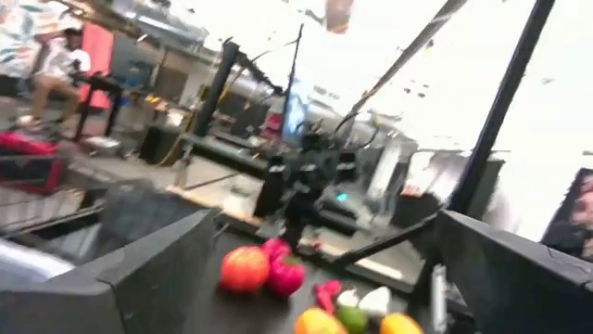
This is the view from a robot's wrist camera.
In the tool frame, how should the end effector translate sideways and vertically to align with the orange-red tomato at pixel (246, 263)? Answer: You'd move 9.9 centimetres to the left and 25.8 centimetres down.
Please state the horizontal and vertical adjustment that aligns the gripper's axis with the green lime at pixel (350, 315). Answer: To line the gripper up with the green lime at pixel (350, 315) in its own frame, it should move 7.4 centimetres to the right and 33.9 centimetres down.
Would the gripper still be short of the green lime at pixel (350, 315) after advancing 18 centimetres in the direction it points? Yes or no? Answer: Yes
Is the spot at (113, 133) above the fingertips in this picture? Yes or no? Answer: Yes.
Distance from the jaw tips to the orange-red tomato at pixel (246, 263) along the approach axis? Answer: Around 31.6 centimetres forward.
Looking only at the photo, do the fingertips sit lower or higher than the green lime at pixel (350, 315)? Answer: The fingertips are higher in the photo.
